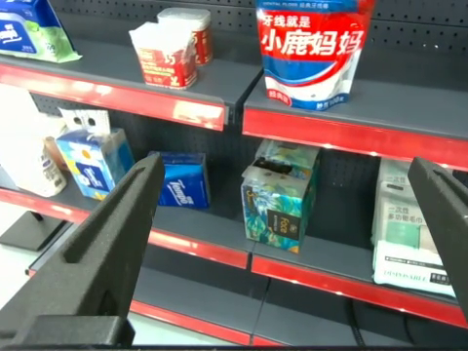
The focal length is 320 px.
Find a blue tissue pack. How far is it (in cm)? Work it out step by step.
Pixel: (184, 182)
Opposite edges: (179, 153), (179, 206)
Apparent size = 206 - 153 = 53 px
True size ~ 13.7 cm
Distance from the camera = focal length * true size / apparent size = 320 * 13.7 / 53 = 82.7 cm
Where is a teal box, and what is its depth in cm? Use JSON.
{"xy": [280, 199], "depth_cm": 62.6}
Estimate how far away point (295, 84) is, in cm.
44.6
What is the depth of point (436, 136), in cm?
42.2
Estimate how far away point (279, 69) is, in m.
0.44
